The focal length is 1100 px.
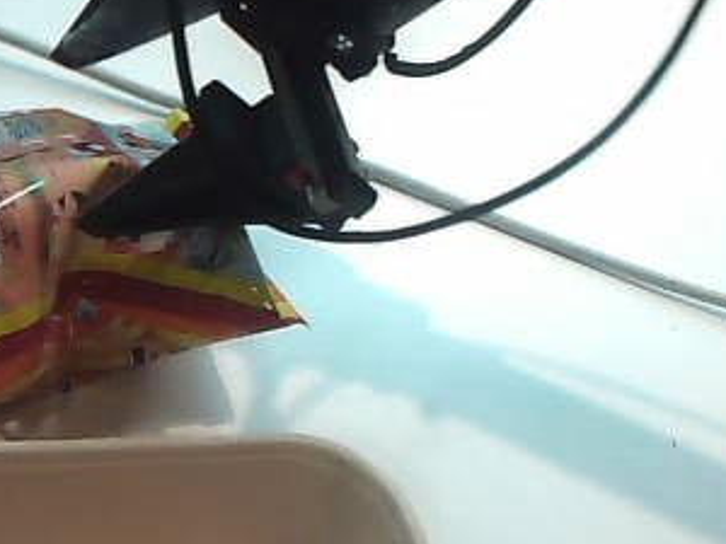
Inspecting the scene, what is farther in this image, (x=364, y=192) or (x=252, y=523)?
(x=252, y=523)

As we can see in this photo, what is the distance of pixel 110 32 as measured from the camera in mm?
401

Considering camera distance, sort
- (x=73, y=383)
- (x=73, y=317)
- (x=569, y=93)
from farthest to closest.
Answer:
(x=569, y=93)
(x=73, y=383)
(x=73, y=317)

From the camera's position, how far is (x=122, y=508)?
34.9 cm

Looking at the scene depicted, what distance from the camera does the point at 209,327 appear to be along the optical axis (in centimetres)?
38.0

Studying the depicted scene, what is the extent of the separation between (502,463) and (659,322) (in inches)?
5.00

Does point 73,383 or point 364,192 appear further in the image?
point 73,383

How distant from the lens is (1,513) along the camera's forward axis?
33.8 cm

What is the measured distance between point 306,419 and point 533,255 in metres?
0.16

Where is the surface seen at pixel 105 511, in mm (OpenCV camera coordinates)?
(-78, 72, 348)

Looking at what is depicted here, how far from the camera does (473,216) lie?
1.726ft

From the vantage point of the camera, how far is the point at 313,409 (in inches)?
16.90

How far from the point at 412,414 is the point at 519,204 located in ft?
0.51

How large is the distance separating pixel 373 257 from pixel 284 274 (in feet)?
0.15

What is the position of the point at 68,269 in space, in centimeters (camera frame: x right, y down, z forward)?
(-9.3, -0.1, 35.8)

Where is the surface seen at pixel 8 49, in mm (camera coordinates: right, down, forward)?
(-172, -109, 542)

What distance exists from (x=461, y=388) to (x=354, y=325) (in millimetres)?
52

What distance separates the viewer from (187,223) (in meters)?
0.35

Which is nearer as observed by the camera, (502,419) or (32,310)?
(32,310)

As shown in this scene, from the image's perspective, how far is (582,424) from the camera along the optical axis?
1.497ft

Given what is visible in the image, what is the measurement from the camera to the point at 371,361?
45.4cm

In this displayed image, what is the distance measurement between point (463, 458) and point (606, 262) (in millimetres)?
148

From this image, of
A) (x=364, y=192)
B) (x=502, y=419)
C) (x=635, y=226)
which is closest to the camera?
(x=364, y=192)
